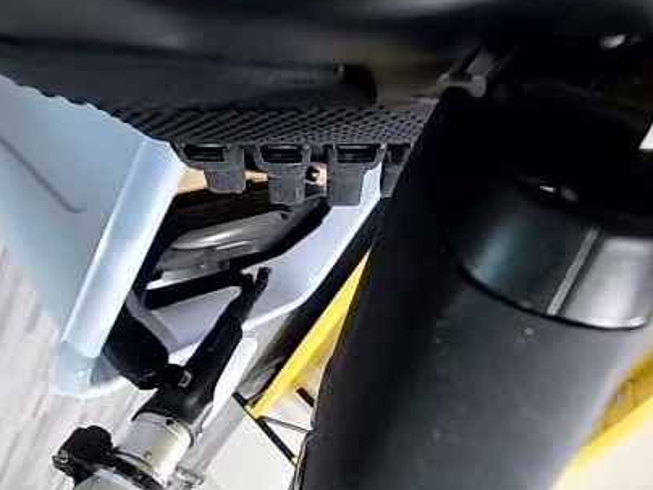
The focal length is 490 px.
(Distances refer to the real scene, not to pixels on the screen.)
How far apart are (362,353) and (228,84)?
43 millimetres

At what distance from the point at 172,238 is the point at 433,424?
399mm

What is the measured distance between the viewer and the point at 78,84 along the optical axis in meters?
0.062

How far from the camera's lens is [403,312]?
65mm

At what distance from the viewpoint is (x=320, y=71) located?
0.057m

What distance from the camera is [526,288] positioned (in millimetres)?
54

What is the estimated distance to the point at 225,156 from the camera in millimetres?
143

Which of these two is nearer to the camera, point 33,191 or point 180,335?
point 33,191

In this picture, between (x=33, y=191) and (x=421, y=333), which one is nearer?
(x=421, y=333)

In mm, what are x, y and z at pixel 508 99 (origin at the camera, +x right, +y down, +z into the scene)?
(21, -16, 55)

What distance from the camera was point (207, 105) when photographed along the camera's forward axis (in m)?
0.075

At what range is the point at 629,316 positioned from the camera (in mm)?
55

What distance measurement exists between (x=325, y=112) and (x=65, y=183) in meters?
0.353

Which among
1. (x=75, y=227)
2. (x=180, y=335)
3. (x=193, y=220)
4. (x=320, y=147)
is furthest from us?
(x=180, y=335)

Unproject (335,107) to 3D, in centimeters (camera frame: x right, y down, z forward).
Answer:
(0.1, -2.1, 7.5)

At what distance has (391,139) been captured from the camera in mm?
120

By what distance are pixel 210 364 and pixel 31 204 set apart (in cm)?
20.0

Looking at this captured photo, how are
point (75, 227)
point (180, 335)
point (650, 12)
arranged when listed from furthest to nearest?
point (180, 335)
point (75, 227)
point (650, 12)

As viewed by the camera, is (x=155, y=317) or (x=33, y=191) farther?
(x=155, y=317)

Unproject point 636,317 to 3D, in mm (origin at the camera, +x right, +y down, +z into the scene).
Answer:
(35, 8, 56)

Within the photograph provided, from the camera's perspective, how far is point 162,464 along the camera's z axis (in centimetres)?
33.8

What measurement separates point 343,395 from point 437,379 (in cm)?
1.9

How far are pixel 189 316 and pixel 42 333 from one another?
728 mm
